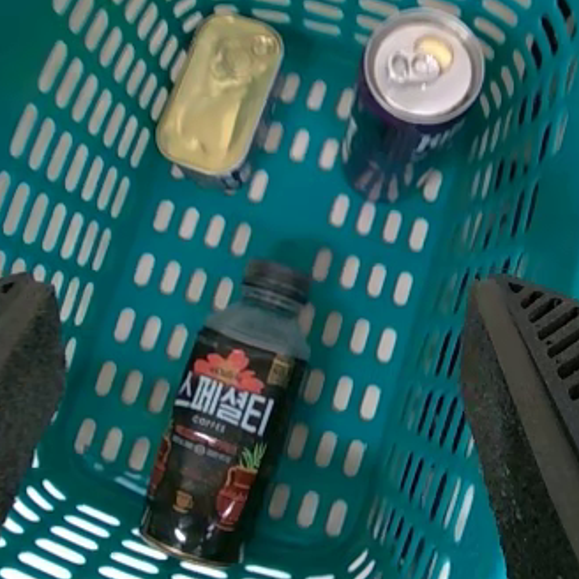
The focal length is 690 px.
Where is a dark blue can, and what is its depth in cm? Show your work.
Location: (421, 78)
Edges: (357, 90), (461, 124)
Apparent size = sqrt((461 - 357)^2 + (124 - 90)^2) = 109 px
True size ≈ 5.0 cm
Distance from the camera = focal length * true size / apparent size = 690 * 5.0 / 109 = 31.7 cm
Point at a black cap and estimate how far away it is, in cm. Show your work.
Location: (267, 276)
Edges: (245, 269), (307, 289)
Apparent size = sqrt((307 - 245)^2 + (289 - 269)^2) = 65 px
True size ≈ 3.8 cm
Distance from the camera = focal length * true size / apparent size = 690 * 3.8 / 65 = 40.3 cm
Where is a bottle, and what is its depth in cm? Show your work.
Location: (244, 373)
Edges: (186, 556), (278, 265)
Apparent size = sqrt((278 - 186)^2 + (556 - 265)^2) = 305 px
True size ≈ 16.1 cm
Distance from the camera = focal length * true size / apparent size = 690 * 16.1 / 305 = 36.4 cm
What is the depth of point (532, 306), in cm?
10.9
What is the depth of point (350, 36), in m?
0.449
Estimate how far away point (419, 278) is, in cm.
44.7
